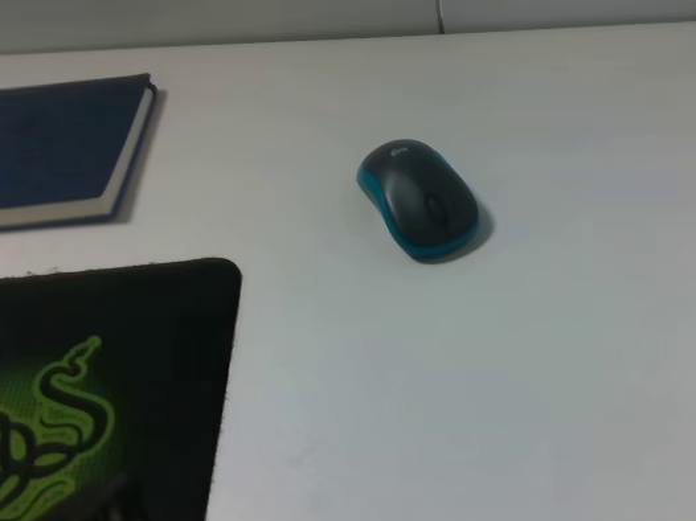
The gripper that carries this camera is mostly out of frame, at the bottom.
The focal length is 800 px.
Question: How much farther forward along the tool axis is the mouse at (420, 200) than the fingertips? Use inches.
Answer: 15.1 inches.

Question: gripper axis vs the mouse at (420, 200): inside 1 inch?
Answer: No.

